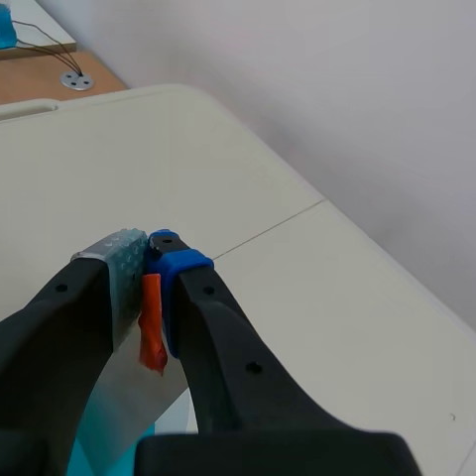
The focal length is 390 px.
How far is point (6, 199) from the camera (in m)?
0.356
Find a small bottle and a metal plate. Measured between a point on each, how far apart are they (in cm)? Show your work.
Small bottle: pixel (1, 35), depth ≈ 85.1 cm
Metal plate: pixel (71, 79), depth ≈ 87.2 cm
Difference across the image ≈ 17.8 cm
Depth difference = 87.2 - 85.1 = 2.1 cm
Distance = √(difference across the image² + depth difference²) = √(17.8² + 2.1²) = 17.9 cm
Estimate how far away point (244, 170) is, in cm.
46.7
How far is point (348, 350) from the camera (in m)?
0.344
